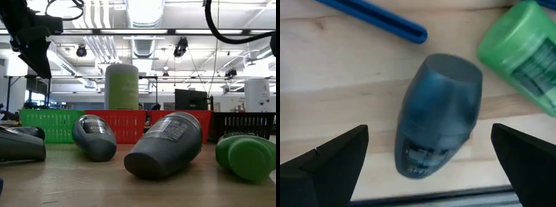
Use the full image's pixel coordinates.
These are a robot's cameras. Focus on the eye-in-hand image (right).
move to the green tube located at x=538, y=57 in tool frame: right by 2 inches, then up by 2 inches, then forward by 0 inches
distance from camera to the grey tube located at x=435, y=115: 4 inches
